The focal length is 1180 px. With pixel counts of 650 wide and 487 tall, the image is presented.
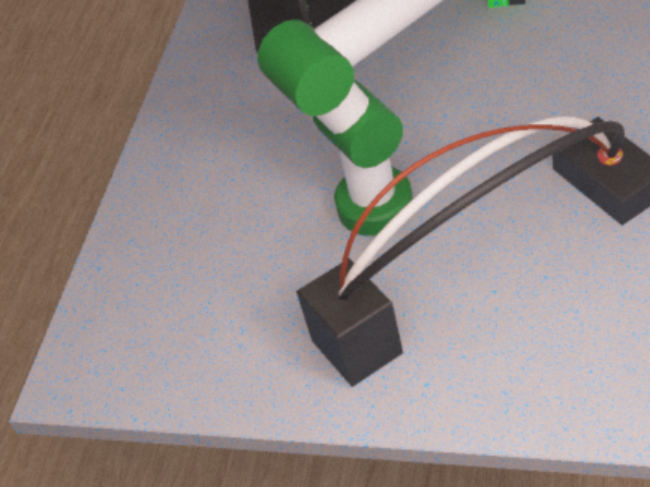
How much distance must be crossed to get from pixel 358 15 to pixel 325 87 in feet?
0.35

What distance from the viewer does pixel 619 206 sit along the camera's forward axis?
1.40 metres

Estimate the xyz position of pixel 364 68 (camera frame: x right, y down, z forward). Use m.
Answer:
(0.057, -0.252, 1.693)

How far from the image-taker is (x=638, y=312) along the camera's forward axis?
1.33 metres

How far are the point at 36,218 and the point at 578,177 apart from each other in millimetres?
1549

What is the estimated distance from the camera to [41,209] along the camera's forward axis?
105.72 inches

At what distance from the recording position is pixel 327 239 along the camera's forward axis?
58.74 inches

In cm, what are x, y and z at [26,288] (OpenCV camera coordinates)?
(-62.9, 9.5, 253.5)

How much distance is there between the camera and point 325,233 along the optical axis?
4.919 feet

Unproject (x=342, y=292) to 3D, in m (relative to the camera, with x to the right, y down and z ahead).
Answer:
(0.019, 0.054, 1.281)

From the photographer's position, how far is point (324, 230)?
4.931 ft

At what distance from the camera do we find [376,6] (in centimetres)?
134.4

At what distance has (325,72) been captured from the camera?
126.3 cm

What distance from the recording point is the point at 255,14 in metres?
1.80
